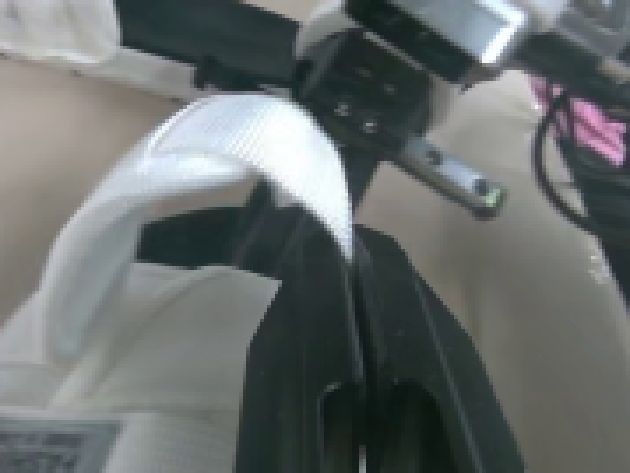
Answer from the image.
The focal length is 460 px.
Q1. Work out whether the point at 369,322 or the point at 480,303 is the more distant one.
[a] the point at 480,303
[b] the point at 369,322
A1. [a]

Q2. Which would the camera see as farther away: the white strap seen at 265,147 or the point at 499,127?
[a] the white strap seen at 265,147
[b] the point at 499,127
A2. [b]

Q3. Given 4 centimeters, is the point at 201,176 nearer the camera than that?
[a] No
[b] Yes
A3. [a]

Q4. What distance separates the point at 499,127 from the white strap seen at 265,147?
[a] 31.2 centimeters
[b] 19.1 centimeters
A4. [a]

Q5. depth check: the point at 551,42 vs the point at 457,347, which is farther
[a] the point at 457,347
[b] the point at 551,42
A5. [b]

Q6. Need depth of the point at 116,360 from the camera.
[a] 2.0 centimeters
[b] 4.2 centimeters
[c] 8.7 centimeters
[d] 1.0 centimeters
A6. [c]

